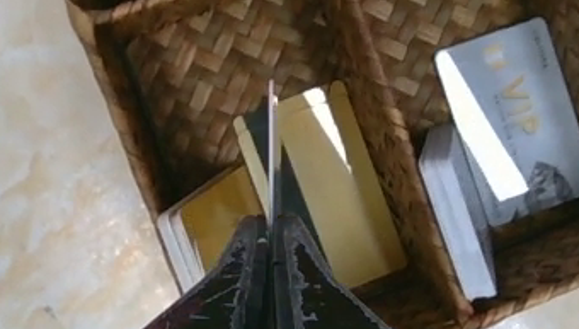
[request] Estimate the camera's range to the surface at x=406, y=203.
[reply] Approx. 30.2 cm
[request] How far are the surface at x=191, y=307 and the surface at x=465, y=86 from each other?
[reply] Approx. 25.9 cm
[request] How far into the scene is the surface at x=293, y=28, counting from the camera?
[reply] Approx. 32.8 cm
[request] If I'm looking through this camera, how far away is the surface at x=138, y=277?
[reply] Approx. 34.3 cm
[request] Depth-wise, how much farther is the surface at x=4, y=236 than the surface at x=191, y=307?
[reply] Approx. 24.2 cm
[request] The surface at x=4, y=236 and the surface at x=489, y=193: distance?
[reply] Approx. 22.2 cm
[request] Depth reading at the surface at x=465, y=86?
[reply] Approx. 33.1 cm
[request] The surface at x=489, y=193 is how far from the camera?
[reply] Approx. 33.6 cm
